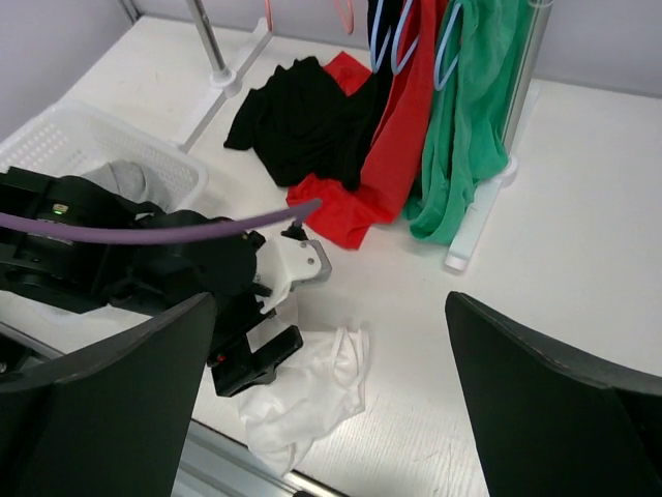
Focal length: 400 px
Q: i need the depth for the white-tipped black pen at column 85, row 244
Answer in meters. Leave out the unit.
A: Not in view.
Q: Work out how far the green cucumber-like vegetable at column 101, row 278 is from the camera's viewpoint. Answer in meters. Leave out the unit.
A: Not in frame.
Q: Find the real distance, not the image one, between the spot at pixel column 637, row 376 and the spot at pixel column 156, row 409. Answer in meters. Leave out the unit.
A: 0.107
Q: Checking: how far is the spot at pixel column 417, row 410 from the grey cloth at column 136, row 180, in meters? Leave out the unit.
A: 0.501
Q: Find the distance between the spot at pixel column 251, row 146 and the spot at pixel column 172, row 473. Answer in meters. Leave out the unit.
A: 0.634
